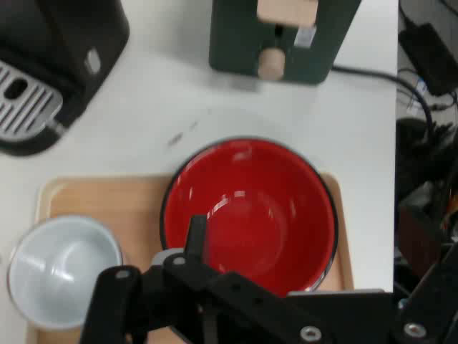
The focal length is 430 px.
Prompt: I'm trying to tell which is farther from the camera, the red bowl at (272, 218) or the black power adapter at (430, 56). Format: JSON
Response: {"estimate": "black power adapter"}

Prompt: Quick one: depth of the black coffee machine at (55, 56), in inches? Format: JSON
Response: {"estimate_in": 16.2}

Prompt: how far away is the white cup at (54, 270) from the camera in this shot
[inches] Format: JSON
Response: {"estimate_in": 15.5}

